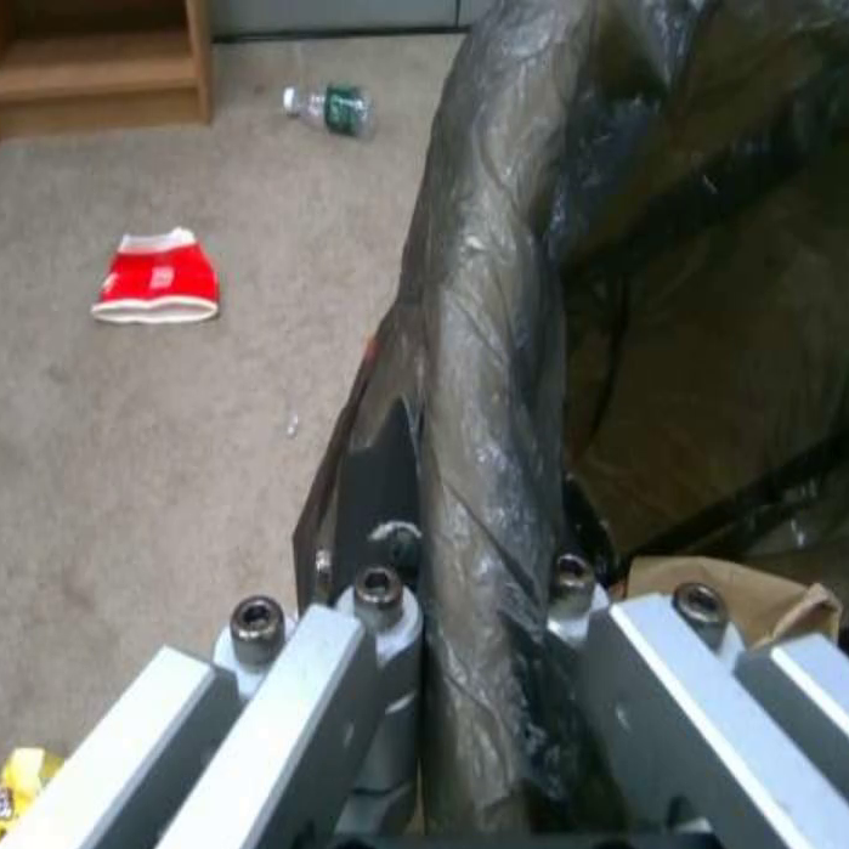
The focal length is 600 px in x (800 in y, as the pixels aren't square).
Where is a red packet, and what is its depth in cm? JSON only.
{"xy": [159, 283], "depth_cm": 77.5}
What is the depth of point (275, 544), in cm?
56.9
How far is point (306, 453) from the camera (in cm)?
63.7
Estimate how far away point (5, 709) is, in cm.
48.9
